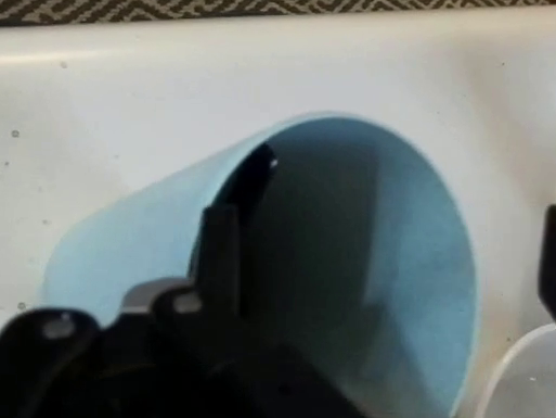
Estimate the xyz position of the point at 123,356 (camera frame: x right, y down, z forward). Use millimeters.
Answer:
(-23, 21, 117)

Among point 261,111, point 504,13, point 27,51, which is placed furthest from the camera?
point 504,13

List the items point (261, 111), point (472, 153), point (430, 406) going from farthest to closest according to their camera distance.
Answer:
point (472, 153)
point (261, 111)
point (430, 406)

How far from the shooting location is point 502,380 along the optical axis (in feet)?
1.279

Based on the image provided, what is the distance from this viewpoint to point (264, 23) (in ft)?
1.104

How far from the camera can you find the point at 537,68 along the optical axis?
442 mm

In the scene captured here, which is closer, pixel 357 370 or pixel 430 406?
pixel 430 406

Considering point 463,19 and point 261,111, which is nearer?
point 261,111

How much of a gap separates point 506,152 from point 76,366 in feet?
1.150

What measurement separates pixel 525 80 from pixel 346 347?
24.9 centimetres

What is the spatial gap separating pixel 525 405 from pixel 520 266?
0.070 metres

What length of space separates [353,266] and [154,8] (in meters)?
1.177

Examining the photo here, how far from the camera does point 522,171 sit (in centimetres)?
42.9

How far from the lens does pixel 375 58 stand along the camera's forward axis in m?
0.366

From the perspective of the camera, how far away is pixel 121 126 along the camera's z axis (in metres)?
0.289

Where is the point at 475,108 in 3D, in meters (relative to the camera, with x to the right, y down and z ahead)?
(0.101, -0.052, 0.409)

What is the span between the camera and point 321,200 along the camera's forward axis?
24.4 centimetres

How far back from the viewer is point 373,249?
0.237 metres

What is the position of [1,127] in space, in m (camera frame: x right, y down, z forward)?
(-0.093, -0.027, 0.263)

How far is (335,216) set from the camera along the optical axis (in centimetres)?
24.4

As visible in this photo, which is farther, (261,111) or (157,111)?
(261,111)

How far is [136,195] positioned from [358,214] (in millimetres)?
78

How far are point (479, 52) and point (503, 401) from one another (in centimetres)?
17.6
